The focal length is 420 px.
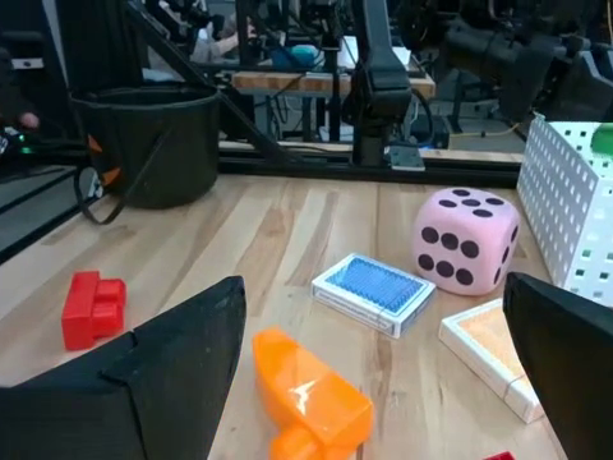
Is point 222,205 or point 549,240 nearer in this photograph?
point 549,240

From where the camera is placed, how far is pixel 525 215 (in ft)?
1.72

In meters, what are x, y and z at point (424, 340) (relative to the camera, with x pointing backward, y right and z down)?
(-0.328, 0.095, 0.089)

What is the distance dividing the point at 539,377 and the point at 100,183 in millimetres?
562

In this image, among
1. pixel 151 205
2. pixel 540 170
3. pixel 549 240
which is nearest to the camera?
pixel 549 240

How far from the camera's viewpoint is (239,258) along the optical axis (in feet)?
1.46

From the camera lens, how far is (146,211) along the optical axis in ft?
1.80

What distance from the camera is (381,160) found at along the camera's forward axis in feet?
2.05

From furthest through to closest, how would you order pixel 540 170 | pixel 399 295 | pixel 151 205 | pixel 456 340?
pixel 151 205
pixel 540 170
pixel 399 295
pixel 456 340

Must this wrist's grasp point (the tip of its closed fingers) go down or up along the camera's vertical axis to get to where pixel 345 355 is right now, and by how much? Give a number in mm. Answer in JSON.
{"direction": "down", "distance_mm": 78}

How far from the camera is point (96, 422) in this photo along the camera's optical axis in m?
0.05

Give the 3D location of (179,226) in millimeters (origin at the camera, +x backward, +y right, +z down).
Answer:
(-511, -149, -4)

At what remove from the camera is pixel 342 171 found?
63.5 cm

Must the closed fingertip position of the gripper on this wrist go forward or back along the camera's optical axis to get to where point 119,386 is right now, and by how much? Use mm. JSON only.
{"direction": "back", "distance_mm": 47}

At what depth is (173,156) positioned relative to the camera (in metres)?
0.51

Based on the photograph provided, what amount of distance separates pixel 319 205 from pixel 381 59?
8.43 inches

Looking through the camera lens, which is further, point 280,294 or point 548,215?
point 548,215

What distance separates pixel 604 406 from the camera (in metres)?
0.07

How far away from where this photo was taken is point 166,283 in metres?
0.41

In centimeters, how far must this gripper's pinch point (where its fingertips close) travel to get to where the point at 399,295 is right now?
25.3

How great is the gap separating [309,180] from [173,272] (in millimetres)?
284

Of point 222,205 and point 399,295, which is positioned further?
point 222,205

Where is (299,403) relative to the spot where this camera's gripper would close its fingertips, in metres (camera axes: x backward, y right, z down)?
(-0.135, -0.024, 0.082)

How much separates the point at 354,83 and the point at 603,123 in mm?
333

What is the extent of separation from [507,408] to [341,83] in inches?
56.29

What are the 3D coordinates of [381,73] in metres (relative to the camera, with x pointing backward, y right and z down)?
(-0.552, 0.101, -0.211)

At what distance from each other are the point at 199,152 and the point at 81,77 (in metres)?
0.23
